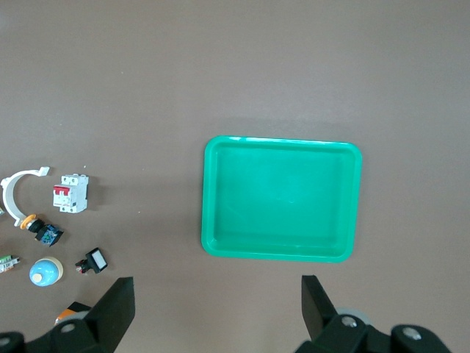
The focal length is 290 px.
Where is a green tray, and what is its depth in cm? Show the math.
Position in the image: (281, 198)
Opposite edges: (202, 195), (357, 203)
Apparent size = √((357 - 202)² + (203 - 195)²) = 155 px
True size ≈ 33.6 cm
Depth = focal length × true size / apparent size = 290 × 33.6 / 155 = 62.9 cm
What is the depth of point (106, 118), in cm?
62.6
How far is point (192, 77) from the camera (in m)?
0.611
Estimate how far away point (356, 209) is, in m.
0.613
